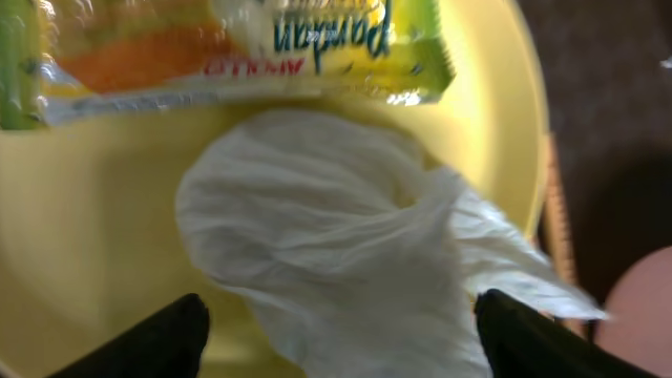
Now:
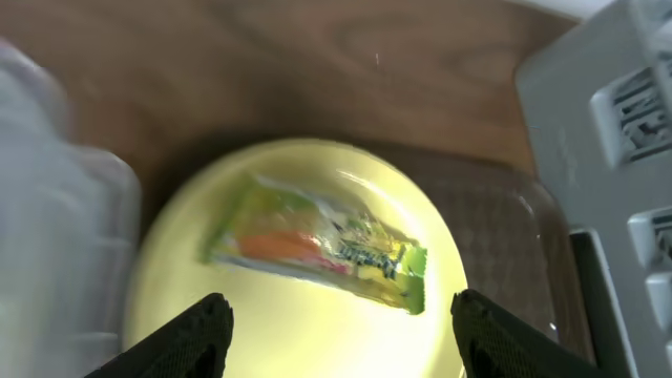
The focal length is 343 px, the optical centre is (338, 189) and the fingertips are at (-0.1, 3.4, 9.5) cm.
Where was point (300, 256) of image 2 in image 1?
[204, 67]
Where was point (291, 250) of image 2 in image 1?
[182, 62]
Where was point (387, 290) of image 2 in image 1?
[381, 73]
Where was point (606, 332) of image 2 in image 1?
out of view
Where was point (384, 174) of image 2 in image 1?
out of view
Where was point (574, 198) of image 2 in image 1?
out of view
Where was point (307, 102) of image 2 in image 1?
out of view
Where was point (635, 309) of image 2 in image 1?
out of view
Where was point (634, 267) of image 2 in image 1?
out of view
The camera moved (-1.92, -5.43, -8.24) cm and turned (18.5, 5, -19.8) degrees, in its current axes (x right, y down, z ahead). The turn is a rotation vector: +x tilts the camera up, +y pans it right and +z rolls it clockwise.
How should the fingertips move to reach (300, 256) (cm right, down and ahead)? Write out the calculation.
In image 1: (204, 67)
Lens distortion: small
Without the rotation = (204, 67) rotated by (-18.5, -5, 19.8) degrees = (210, 138)
Disparity in y = 138 - 256 = -118 px
Pixels from centre = 138 - 189 = -51 px
Depth = (focal length * move down - pixels from centre * move ahead) / disparity = (343 * (-5.43) - (-51) * (-8.24)) / (-118) = (-1862.49 - 420.24) / (-118) = -2282.73 / (-118) = 19.3 cm
Right of the camera = (x - centre x) * depth / focal length = (300 - 338) * 19.3 / 343 = -2.1 cm
Down from the camera = (y - centre y) * depth / focal length = (256 - 189) * 19.3 / 343 = 3.8 cm
Offset = (right, down, depth) - fingertips = (-2.1, 3.8, 19.3) - (-0.1, 3.4, 9.5) = (-2.0, 0.4, 9.8) cm
Between the fingers? no
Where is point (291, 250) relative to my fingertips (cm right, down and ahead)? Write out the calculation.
In image 1: (182, 62)
Lens distortion: small
Without the rotation = (182, 62) rotated by (-18.5, -5, 19.8) degrees = (192, 127)
Disparity in y = 127 - 250 = -123 px
Pixels from centre = 127 - 189 = -62 px
Depth = (focal length * move down - pixels from centre * move ahead) / disparity = (343 * (-5.43) - (-62) * (-8.24)) / (-123) = (-1862.49 - 510.88) / (-123) = -2373.37 / (-123) = 19.3 cm
Right of the camera = (x - centre x) * depth / focal length = (291 - 338) * 19.3 / 343 = -2.6 cm
Down from the camera = (y - centre y) * depth / focal length = (250 - 189) * 19.3 / 343 = 3.4 cm
Offset = (right, down, depth) - fingertips = (-2.6, 3.4, 19.3) - (-0.1, 3.4, 9.5) = (-2.5, 0.0, 9.8) cm
Between the fingers? no
